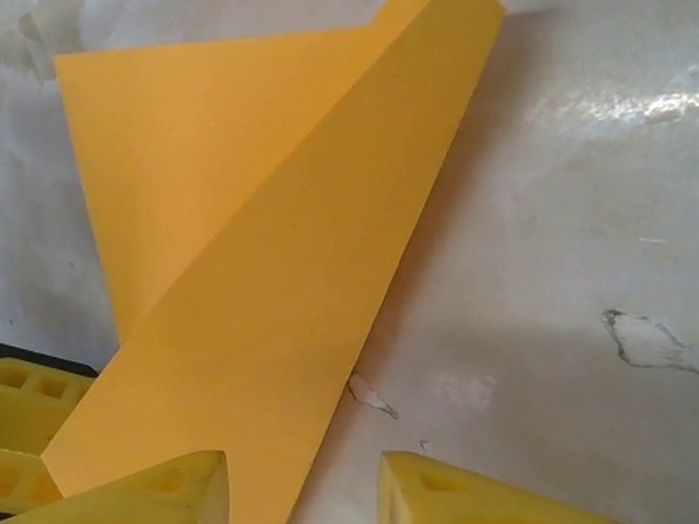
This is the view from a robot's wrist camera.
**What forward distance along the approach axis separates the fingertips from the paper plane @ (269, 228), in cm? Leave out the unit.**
2.0

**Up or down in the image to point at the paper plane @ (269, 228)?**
up

